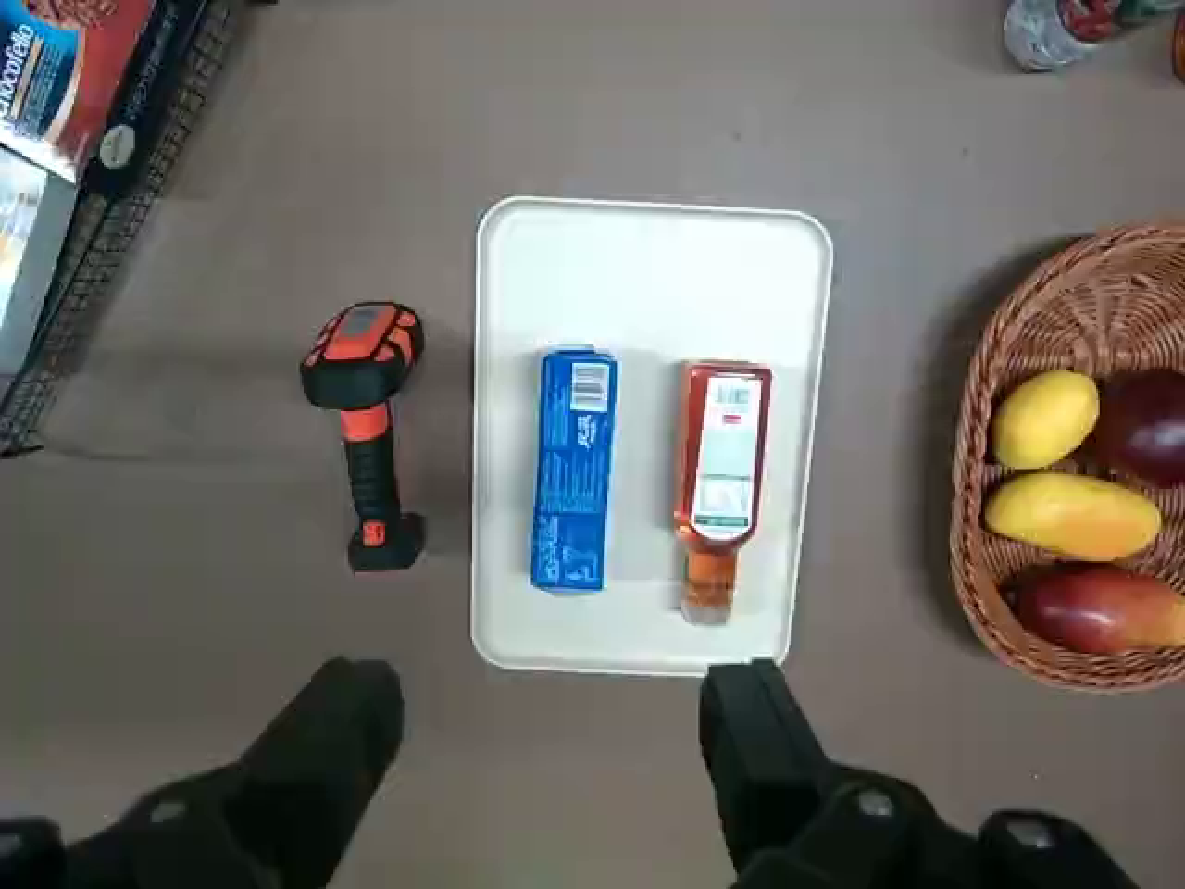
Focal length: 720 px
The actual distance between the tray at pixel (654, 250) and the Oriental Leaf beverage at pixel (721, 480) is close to 179 millimetres.
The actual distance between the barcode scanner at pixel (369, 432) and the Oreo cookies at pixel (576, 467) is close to 145 millimetres.
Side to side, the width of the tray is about 268 millimetres.
